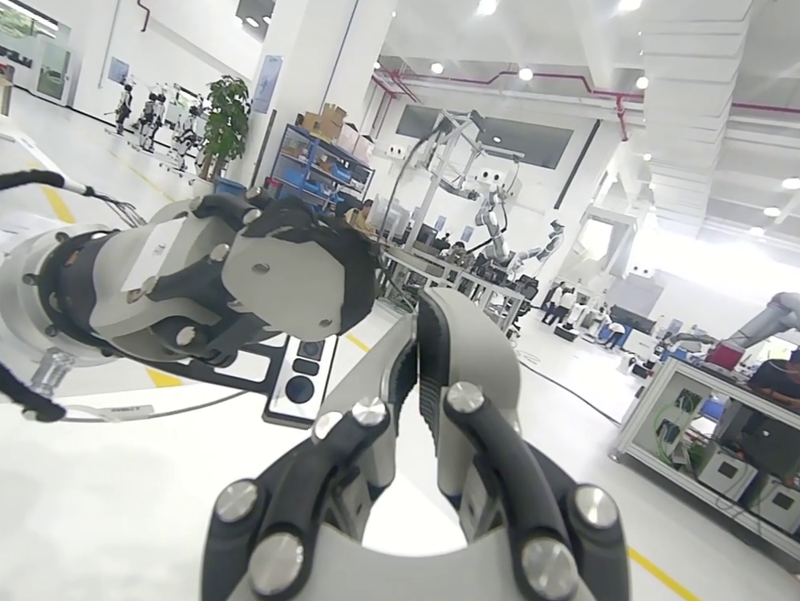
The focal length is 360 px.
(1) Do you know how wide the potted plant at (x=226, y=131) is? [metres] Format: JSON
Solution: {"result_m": 0.54}
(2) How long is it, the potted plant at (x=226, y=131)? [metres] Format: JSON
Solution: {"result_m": 1.23}
